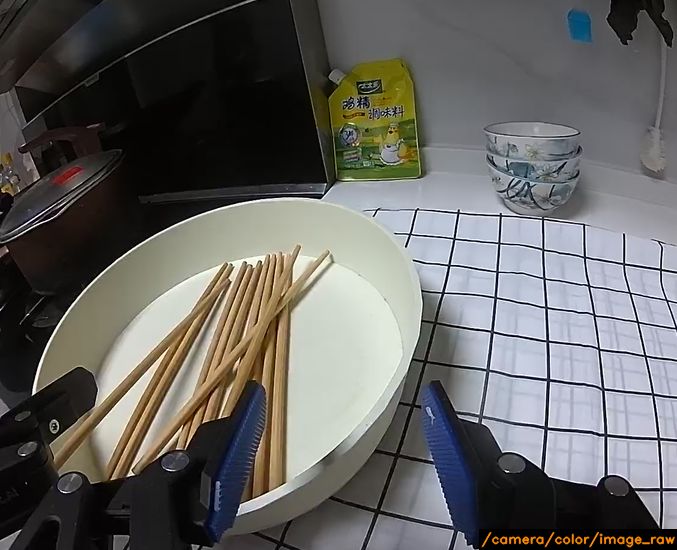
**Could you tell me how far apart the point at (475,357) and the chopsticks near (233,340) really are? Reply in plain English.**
Approximately 18.5 cm.

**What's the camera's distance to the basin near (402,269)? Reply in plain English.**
Roughly 24.0 cm.

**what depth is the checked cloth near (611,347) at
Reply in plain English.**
It's 23.6 cm away.

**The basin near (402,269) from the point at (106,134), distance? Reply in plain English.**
Around 69.7 cm, point to point.

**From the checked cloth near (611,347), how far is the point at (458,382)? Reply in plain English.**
Just about 13.8 cm.

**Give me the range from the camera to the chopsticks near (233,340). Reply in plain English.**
Somewhere near 27.3 cm.

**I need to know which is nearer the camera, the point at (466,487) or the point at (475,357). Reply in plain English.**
The nearer one is the point at (466,487).

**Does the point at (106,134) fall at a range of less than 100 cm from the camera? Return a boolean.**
True

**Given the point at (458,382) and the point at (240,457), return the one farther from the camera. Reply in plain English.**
Probably the point at (458,382).

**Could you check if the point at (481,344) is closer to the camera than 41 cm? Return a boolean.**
True

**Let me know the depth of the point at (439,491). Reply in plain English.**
18.4 cm.

